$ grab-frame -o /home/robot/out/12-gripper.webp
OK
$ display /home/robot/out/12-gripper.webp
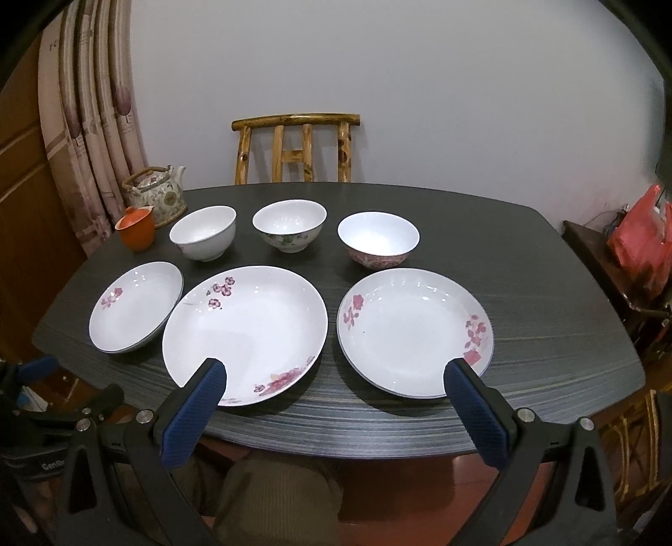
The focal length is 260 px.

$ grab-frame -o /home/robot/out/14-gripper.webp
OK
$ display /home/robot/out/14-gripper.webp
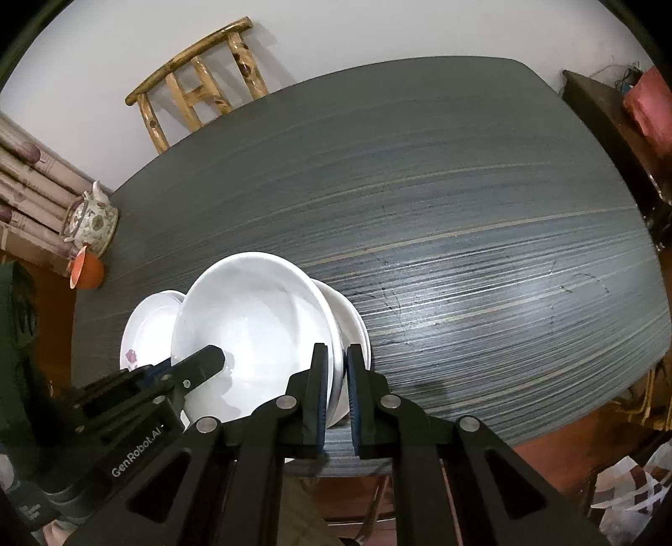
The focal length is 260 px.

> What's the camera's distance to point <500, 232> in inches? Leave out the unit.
8.3
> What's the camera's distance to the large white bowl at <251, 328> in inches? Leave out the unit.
6.2
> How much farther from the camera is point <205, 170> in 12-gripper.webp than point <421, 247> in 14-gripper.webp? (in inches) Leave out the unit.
22.3
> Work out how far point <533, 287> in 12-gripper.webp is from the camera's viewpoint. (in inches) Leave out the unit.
13.5
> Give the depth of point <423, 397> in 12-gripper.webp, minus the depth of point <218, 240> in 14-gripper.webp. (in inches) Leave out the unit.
-4.1
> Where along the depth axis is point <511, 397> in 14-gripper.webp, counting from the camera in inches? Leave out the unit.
6.7
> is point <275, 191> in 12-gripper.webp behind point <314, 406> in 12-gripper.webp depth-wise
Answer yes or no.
yes
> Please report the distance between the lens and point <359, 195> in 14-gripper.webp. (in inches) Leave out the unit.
10.3
